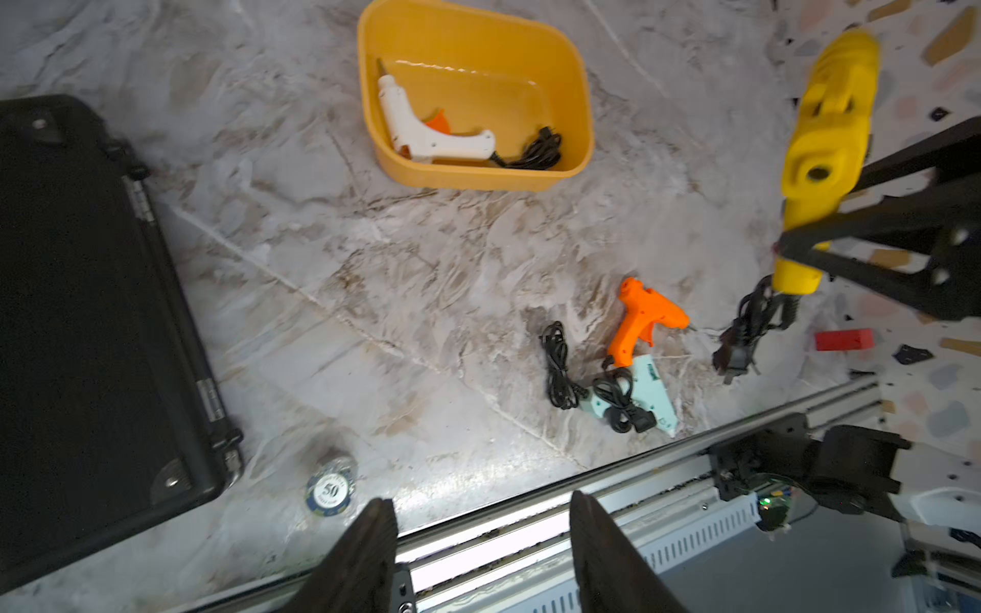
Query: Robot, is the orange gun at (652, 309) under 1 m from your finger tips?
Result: Yes.
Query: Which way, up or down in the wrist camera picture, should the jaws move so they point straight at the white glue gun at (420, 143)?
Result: up
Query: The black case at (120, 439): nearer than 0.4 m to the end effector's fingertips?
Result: Yes.
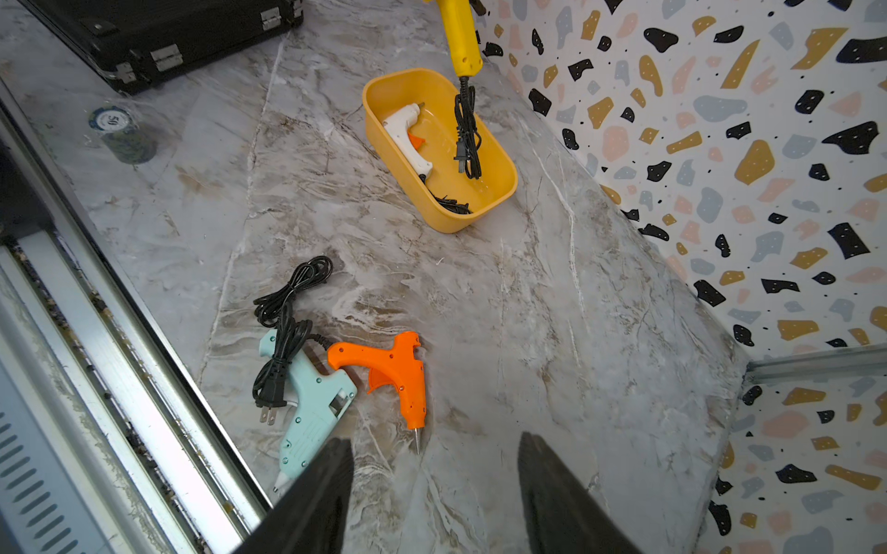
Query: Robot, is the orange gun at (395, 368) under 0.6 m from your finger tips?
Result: Yes.
